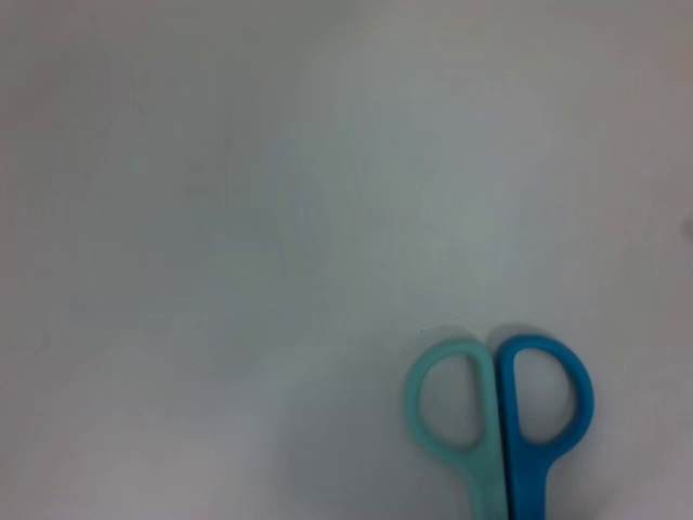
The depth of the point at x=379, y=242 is 19.9 cm.
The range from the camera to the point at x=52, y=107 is 21.0 cm.
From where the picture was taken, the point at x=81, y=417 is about 19.5 cm away.
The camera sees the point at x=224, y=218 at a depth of 20.2 cm.
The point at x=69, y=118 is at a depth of 20.9 cm.
